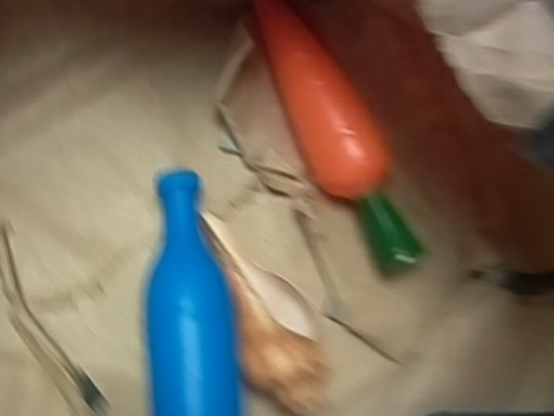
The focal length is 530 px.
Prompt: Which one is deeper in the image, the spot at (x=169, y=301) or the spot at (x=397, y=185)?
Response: The spot at (x=397, y=185)

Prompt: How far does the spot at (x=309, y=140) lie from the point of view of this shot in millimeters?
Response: 216mm

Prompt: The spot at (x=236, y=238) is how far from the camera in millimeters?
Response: 212mm

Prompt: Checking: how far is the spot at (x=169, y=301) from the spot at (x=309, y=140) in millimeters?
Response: 84mm

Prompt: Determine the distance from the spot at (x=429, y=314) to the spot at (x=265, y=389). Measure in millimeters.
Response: 72mm

